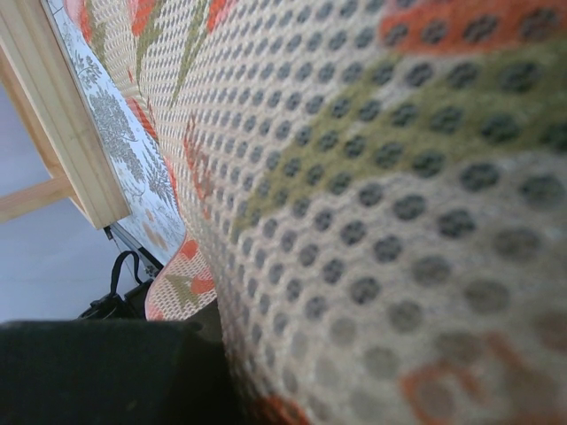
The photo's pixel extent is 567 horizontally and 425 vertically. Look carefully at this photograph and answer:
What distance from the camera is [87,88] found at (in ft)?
1.209

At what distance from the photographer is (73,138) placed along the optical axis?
402mm

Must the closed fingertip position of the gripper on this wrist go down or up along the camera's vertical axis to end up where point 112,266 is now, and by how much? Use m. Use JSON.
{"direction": "down", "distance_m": 0.093}

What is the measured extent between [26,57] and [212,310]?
396 mm

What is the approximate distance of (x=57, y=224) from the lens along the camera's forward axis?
0.670m

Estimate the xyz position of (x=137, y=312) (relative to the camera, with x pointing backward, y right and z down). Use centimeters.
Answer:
(-47.9, -20.2, 13.4)

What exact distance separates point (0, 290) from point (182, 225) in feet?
1.751

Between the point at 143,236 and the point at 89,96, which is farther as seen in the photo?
the point at 143,236

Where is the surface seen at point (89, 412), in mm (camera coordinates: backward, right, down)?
(-29, -17, 17)

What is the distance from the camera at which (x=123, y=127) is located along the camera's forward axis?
1.119 ft

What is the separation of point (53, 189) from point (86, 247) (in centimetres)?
26.3

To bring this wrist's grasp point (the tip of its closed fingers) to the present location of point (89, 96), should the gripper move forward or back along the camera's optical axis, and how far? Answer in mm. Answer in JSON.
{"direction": "forward", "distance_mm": 227}

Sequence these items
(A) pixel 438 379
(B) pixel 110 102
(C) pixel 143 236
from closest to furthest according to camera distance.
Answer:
(A) pixel 438 379 < (B) pixel 110 102 < (C) pixel 143 236

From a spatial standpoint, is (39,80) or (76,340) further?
(39,80)

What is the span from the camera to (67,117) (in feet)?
1.275

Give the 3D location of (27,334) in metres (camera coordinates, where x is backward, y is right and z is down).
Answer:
(-0.034, -0.025, 0.012)

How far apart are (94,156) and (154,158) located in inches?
6.26

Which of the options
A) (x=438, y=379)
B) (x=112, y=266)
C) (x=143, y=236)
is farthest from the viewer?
(x=112, y=266)

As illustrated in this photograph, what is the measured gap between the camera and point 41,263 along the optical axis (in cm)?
67.4

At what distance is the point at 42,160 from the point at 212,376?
26.38 inches

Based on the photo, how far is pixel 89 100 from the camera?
38.6 cm

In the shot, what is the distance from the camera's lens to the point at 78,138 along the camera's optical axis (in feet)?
1.329

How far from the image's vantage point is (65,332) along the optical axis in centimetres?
3.4

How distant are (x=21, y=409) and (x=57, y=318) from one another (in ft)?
2.836

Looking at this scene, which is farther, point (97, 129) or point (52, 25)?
point (97, 129)

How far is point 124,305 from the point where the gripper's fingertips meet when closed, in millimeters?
409

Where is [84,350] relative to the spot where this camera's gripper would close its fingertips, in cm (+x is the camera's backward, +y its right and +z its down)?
(11.6, -1.8, -0.6)
